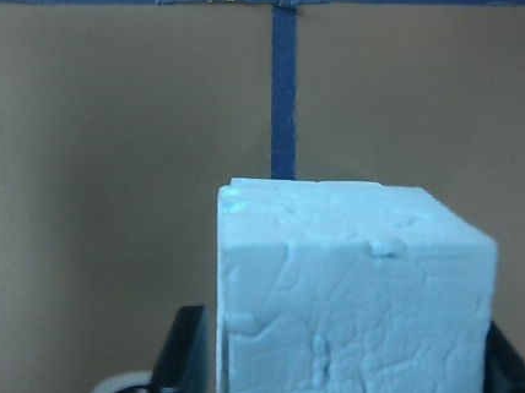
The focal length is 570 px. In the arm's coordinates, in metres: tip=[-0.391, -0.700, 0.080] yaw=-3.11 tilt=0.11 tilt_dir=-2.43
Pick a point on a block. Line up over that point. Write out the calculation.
Block: pixel (356, 284)
Where the gripper would land: (328, 330)
Offset right in the image ≈ 0.004 m
Offset up in the image ≈ 0.021 m
Image right, in the arm's axes = (cos(yaw), sin(yaw)) = (cos(-3.11), sin(-3.11)) = (-1.000, -0.032)
Image up, in the arm's axes = (-sin(yaw), cos(yaw)) = (0.032, -1.000)
Move = offset right * image right + offset up * image up = 0.004 * (-1.000, -0.032) + 0.021 * (0.032, -1.000) = (-0.003, -0.021) m
New position = tip + move = (-0.391, -0.700) + (-0.003, -0.021) = (-0.394, -0.721) m
Distance to move = sqrt((-0.003)^2 + (-0.021)^2) = 0.021 m
Lined up already (within 0.02 m)? 0.021 >= 0.02, so no
